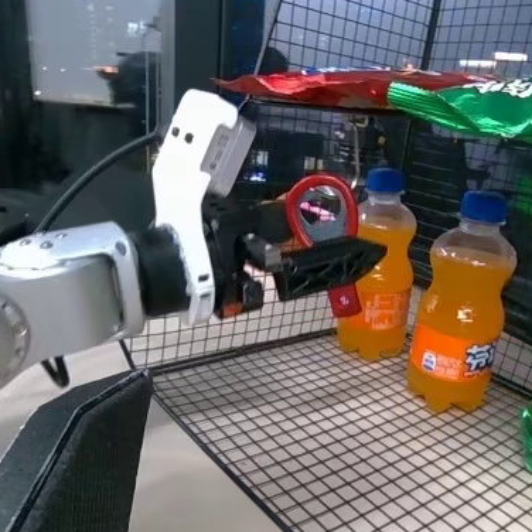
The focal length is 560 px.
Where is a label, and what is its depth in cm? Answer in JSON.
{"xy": [449, 357], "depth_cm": 37.5}
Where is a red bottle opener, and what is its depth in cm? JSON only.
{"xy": [330, 221], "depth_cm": 34.7}
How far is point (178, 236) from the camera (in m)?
0.279
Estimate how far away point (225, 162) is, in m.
0.271
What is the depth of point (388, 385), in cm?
44.0
